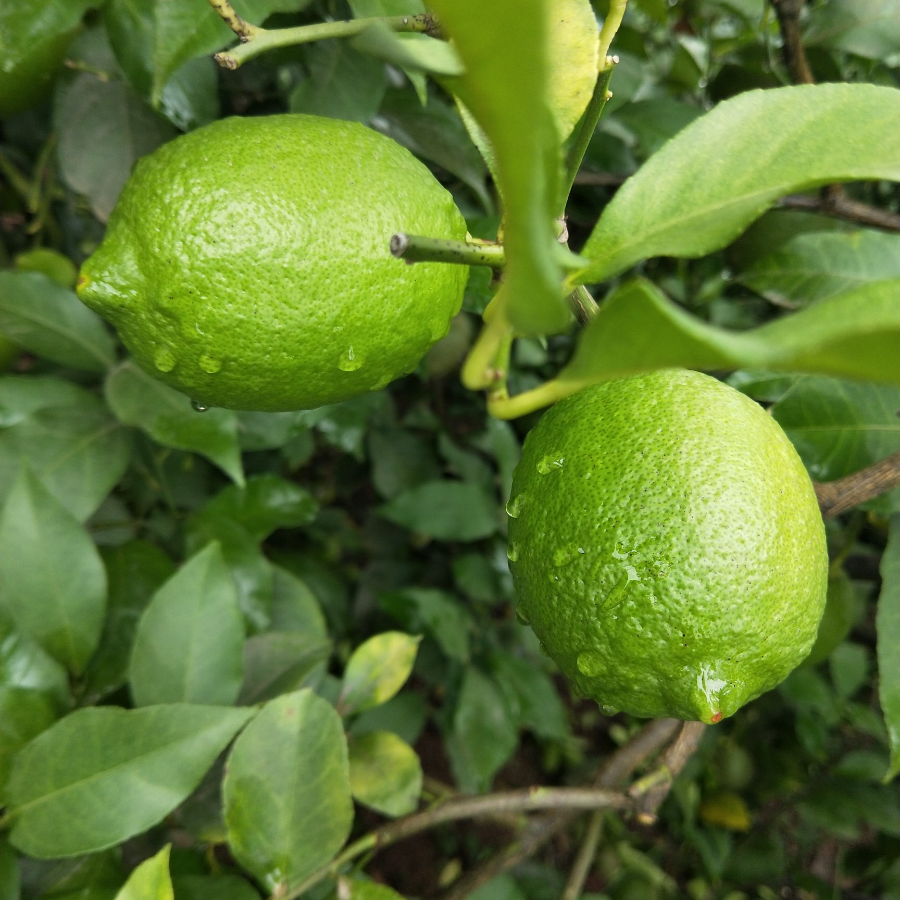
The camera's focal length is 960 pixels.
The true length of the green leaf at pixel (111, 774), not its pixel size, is 0.071 meters.
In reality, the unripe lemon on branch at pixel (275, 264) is 0.066 meters wide.
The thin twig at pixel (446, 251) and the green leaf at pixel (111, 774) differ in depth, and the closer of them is the thin twig.
